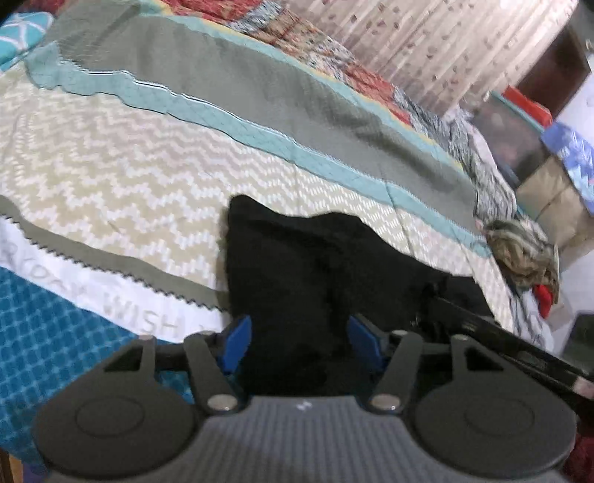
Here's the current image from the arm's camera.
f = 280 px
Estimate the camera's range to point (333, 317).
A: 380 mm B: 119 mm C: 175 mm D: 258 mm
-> D
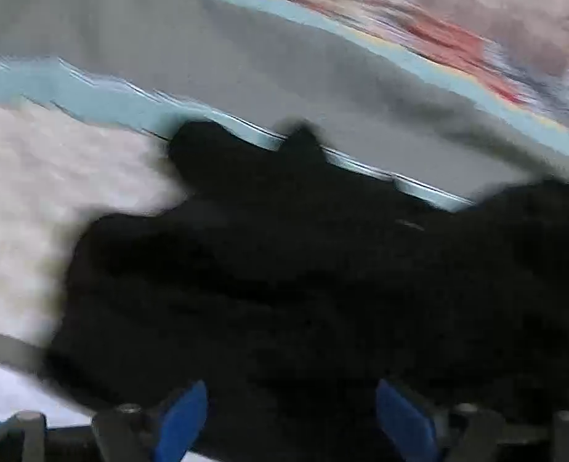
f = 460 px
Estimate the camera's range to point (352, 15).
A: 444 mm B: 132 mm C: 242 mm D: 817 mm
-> D
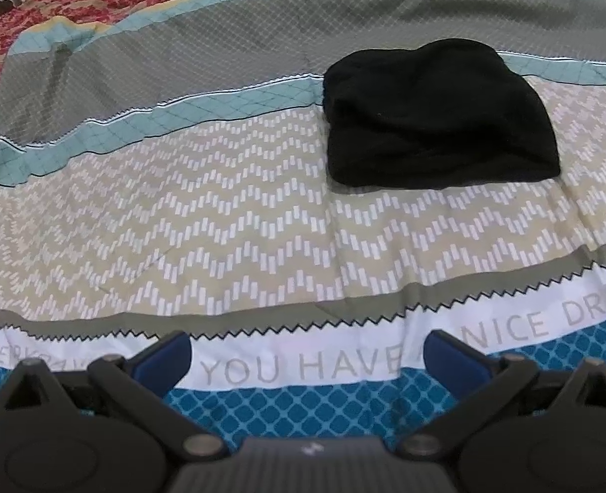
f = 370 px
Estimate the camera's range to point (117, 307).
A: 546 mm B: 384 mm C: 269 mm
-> C
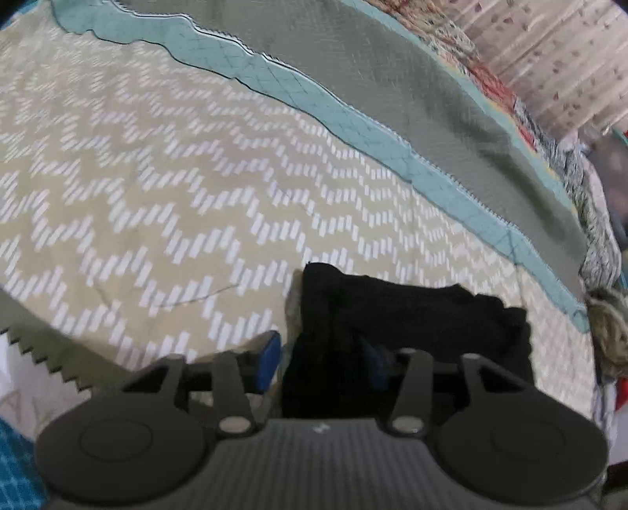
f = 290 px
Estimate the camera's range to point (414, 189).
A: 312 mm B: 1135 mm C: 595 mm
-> A
